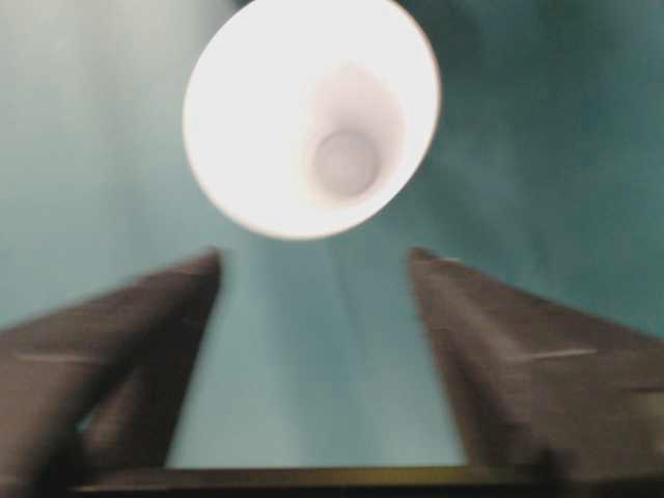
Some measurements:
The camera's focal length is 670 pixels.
Question: Give a pixel on the cup, and its distance along the optical axis in metres.
Answer: column 312, row 115, 0.262 m

Question: At what distance from the camera does point column 78, row 189 appear?
Answer: Around 0.292 m

Question: Distance between point column 99, row 187 and point column 368, row 340 please
Answer: Around 0.133 m

